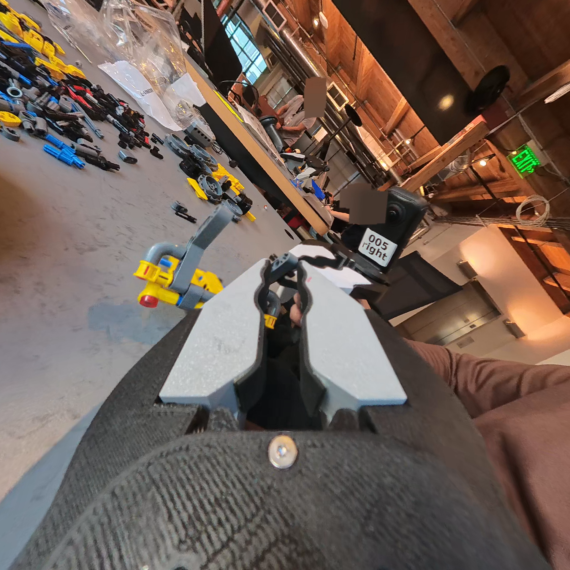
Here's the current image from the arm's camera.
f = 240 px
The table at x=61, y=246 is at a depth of 0.130m.
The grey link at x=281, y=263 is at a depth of 0.148m.
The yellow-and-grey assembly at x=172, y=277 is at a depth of 0.119m.
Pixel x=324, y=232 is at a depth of 0.672m.
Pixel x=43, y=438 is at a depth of 0.081m.
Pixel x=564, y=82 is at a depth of 2.360m.
